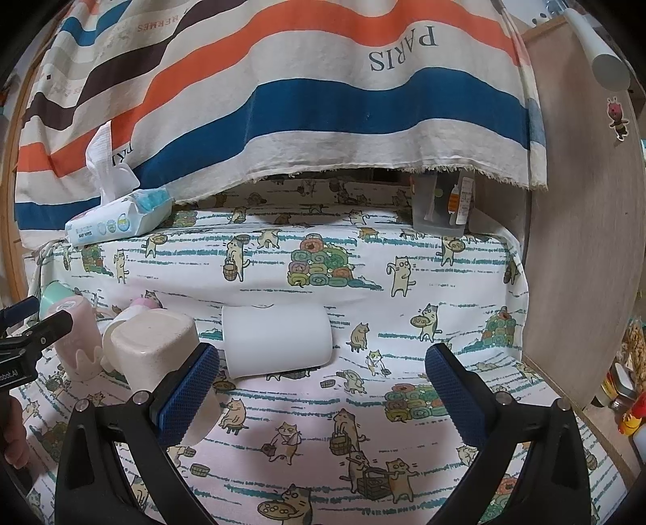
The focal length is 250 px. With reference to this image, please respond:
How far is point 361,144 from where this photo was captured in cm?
27.8

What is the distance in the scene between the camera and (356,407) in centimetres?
21.7

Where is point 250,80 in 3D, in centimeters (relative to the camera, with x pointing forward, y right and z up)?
(22.4, -8.7, 23.1)

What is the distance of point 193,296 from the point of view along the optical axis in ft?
0.962

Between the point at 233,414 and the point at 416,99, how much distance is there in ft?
1.239

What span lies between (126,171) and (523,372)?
0.666m

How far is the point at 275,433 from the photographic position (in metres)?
0.182

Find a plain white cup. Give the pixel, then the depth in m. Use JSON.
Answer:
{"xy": [279, 341], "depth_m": 0.234}

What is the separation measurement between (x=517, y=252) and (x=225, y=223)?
1.450ft

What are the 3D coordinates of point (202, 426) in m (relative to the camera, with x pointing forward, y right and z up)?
(0.170, -0.106, -0.136)

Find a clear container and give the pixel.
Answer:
[440,206]

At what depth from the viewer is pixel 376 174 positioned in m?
0.439

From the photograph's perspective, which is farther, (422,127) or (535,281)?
(535,281)

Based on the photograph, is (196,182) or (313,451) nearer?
(313,451)

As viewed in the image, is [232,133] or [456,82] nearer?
[456,82]

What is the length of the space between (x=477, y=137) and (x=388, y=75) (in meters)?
0.149

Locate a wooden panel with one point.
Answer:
(582,242)

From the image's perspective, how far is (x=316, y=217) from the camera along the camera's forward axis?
0.360 metres

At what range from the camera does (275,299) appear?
290mm

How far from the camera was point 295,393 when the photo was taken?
23.4 cm
